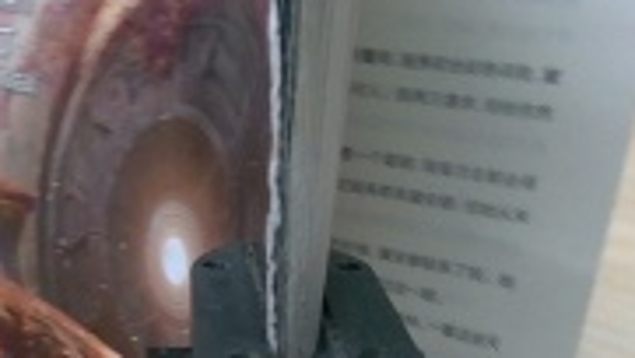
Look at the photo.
**Question:** Measure the straight-line distance from the spot at pixel (36, 135) to the spot at pixel (184, 219). Measure in millimetres. Roughly is fine. Just the number.
**Answer:** 45

**Question:** which one closer to camera, the spot at pixel (226, 93) or the cover at (61, 100)?
**Answer:** spot at pixel (226, 93)

**Question:** At what distance from the camera does the spot at pixel (36, 135) appear, in millimetres? Roughly is fine. Just the number.
**Answer:** 166

